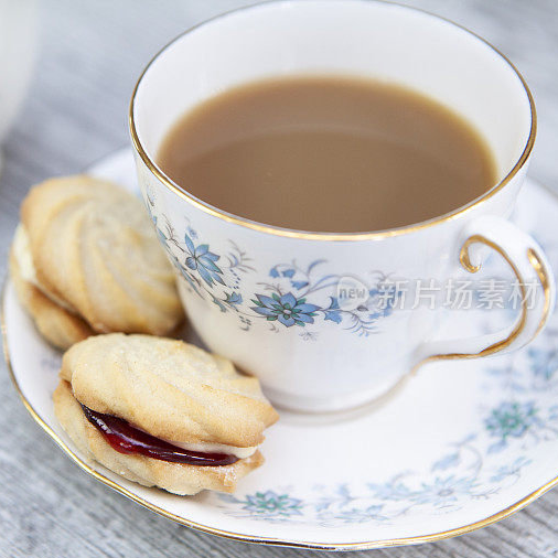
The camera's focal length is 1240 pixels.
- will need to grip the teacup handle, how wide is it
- 22 mm.
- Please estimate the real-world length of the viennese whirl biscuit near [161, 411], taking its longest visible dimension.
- 46 mm.
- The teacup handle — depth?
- 261 mm.
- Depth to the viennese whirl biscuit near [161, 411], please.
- 269 mm.
